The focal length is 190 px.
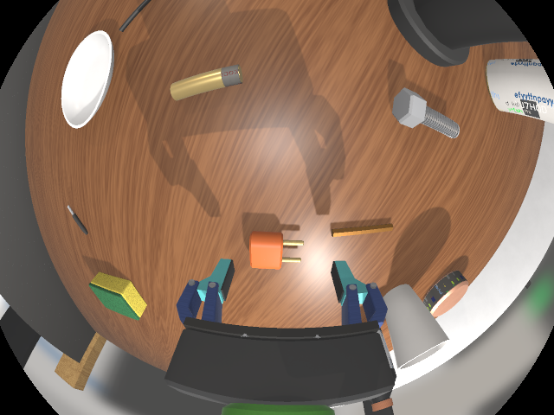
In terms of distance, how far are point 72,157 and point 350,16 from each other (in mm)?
321

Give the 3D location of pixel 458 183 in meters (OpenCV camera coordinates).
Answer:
(0.197, -0.026, 0.134)

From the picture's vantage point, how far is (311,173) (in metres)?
0.137

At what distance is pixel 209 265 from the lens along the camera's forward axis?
0.591 ft

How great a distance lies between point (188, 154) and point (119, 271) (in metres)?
0.230

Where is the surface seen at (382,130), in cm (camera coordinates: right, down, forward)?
(8.1, -6.0, 12.0)

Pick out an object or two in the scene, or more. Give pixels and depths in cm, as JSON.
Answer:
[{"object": "can", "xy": [446, 293], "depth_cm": 17.2}, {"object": "cup", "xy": [411, 328], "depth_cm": 13.7}, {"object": "battery", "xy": [207, 82], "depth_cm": 9.7}, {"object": "plug", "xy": [78, 220], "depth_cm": 15.8}, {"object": "bolt", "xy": [415, 114], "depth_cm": 9.1}, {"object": "sponge", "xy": [119, 295], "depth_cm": 17.5}]

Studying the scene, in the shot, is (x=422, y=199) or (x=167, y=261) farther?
(x=167, y=261)

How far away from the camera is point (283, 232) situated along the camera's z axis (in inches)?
6.30

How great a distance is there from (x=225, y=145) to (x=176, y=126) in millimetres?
44

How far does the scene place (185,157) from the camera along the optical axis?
132mm

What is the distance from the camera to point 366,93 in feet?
0.357

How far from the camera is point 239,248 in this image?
0.169 meters

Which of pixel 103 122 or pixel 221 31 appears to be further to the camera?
pixel 103 122

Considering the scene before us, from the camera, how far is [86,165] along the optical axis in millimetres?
130

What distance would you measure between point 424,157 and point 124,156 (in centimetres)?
27.4

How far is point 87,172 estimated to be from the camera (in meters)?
0.134
